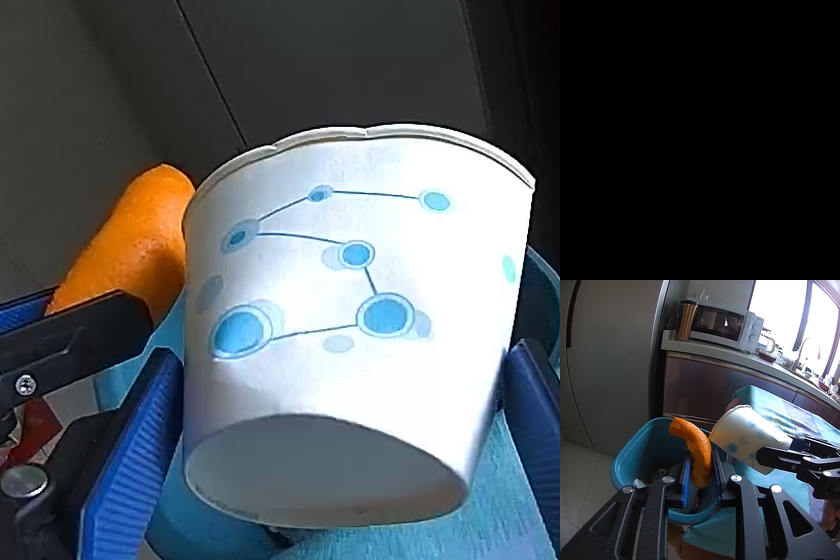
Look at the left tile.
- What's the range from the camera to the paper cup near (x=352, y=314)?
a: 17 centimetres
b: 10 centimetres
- b
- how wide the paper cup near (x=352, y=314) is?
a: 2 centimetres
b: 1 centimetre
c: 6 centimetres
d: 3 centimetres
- c
